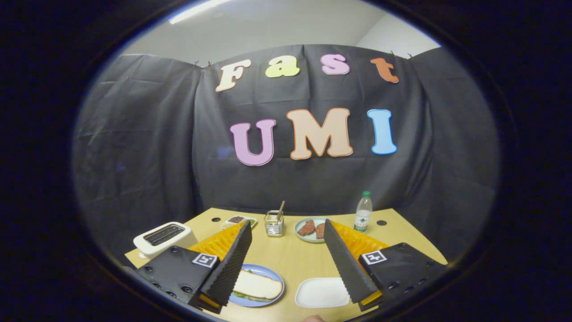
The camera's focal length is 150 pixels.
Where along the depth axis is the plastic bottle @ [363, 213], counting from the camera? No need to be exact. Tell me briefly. That's 485 mm.
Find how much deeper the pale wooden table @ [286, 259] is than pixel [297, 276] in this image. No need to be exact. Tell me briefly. The pale wooden table @ [286, 259] is 88 mm farther back.
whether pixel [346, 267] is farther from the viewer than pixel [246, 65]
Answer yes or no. no
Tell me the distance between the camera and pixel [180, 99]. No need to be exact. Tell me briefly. Maybe 785 mm.
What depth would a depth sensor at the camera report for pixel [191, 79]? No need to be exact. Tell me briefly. Pixel [191, 79] sits about 844 mm away.
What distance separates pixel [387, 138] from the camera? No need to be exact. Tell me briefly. It's roughly 746 mm from the lens.
